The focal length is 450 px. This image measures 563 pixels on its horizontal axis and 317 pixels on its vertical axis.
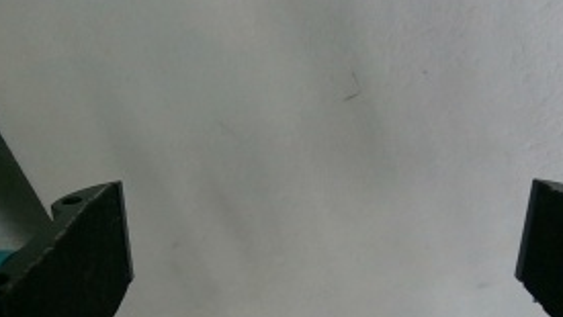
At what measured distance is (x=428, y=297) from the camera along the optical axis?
153 millimetres

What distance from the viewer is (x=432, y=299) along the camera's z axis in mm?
153

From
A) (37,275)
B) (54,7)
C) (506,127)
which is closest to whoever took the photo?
(37,275)

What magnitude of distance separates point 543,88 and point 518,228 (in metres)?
0.046

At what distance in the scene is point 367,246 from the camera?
145 millimetres

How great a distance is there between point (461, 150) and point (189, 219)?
0.088 metres

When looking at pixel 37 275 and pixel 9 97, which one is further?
pixel 9 97

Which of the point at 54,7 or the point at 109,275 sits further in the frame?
the point at 54,7

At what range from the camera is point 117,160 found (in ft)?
0.430

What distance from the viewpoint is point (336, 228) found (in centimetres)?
14.3

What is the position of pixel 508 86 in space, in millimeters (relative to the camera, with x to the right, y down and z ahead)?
(69, -22, 138)

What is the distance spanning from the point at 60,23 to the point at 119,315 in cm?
9.1

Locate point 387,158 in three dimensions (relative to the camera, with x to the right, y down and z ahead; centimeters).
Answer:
(3.3, 0.0, 13.9)

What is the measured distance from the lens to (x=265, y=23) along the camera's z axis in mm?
126

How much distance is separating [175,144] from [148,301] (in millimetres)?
54

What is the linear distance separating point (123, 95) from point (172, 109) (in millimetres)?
14

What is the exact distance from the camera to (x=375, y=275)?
14.8 centimetres

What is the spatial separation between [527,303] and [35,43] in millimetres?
179

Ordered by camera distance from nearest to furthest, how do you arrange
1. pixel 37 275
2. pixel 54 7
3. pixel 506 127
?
pixel 37 275
pixel 54 7
pixel 506 127

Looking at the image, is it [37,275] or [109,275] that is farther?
[109,275]

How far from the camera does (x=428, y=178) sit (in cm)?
14.2

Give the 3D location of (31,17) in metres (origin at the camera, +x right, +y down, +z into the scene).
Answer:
(-0.067, -0.038, 0.120)

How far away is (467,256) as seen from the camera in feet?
0.493
